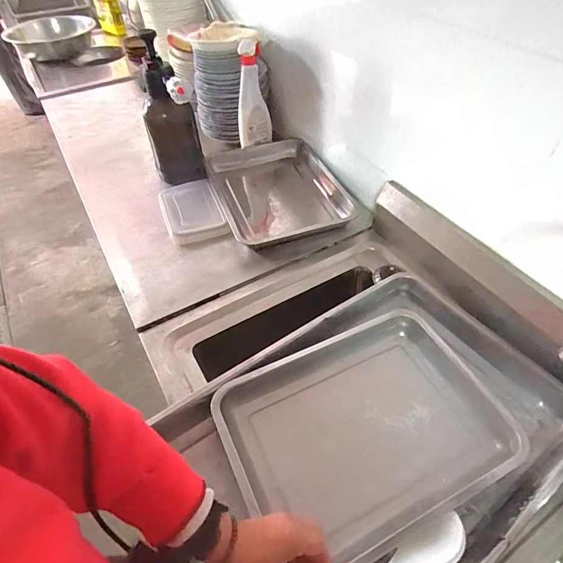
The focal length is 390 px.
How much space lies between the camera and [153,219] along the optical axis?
0.950 m

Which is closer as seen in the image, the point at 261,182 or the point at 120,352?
the point at 261,182

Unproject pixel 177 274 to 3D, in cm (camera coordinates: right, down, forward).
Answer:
(-21.6, -1.4, 81.0)

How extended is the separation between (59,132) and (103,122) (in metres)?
0.139

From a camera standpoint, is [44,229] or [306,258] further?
[44,229]

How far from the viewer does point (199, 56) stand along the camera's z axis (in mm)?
1005

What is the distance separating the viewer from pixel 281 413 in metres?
0.611

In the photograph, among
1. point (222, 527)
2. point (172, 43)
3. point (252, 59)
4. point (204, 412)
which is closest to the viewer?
point (222, 527)

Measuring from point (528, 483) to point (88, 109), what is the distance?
5.060 feet

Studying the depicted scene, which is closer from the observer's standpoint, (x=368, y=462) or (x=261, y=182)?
(x=368, y=462)

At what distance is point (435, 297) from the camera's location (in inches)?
29.45

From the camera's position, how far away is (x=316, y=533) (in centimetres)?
43.9

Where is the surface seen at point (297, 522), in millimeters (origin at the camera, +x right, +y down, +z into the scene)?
(18, 273, 437)

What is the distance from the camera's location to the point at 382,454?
1.856 feet

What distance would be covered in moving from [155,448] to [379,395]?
1.223 feet

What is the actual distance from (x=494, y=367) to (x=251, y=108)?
0.871m

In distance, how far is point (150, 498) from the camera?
0.369 meters

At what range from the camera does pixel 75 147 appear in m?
1.202

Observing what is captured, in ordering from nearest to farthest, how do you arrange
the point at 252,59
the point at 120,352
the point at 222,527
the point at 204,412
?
the point at 222,527 → the point at 204,412 → the point at 252,59 → the point at 120,352

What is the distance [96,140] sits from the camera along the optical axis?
1233 millimetres

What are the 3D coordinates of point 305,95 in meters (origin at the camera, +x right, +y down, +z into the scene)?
(0.071, -0.544, 1.139)

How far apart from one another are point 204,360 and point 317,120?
83.7cm

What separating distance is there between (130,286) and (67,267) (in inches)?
52.53
